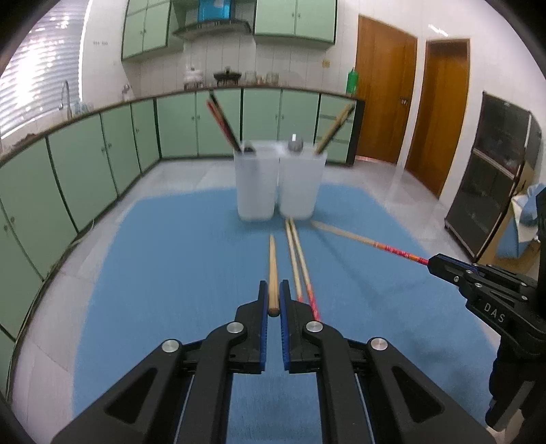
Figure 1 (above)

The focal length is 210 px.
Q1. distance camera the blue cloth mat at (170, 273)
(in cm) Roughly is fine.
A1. 27 cm or so.

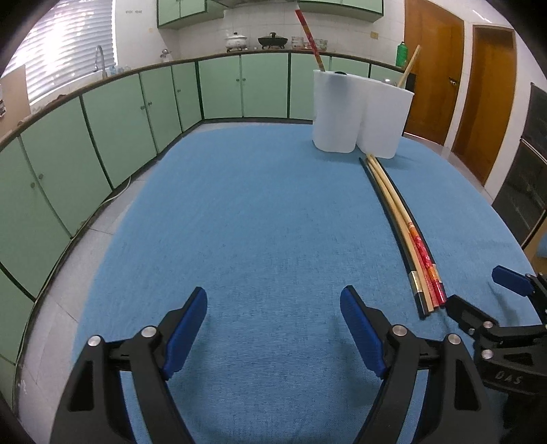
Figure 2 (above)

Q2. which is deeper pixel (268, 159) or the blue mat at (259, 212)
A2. That would be pixel (268, 159).

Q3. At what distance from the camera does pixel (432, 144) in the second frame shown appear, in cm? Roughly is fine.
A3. It's 189 cm away.

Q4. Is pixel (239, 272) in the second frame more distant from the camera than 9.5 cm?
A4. Yes.

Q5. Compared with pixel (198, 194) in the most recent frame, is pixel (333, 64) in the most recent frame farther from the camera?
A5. Yes.

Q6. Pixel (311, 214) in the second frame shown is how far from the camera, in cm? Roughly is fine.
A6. Pixel (311, 214) in the second frame shown sits about 20 cm away.

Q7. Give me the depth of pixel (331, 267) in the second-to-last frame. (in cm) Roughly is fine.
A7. Pixel (331, 267) in the second-to-last frame sits about 30 cm away.

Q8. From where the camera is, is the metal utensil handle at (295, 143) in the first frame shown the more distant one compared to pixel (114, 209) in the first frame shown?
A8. No.

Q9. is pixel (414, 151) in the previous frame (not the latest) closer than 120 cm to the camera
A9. No.

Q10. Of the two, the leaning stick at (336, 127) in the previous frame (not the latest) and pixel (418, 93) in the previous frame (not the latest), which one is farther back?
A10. My answer is pixel (418, 93) in the previous frame (not the latest).

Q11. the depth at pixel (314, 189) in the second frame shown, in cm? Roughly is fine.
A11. It's roughly 23 cm from the lens.

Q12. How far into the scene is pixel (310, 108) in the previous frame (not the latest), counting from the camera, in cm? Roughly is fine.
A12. Depth: 171 cm.

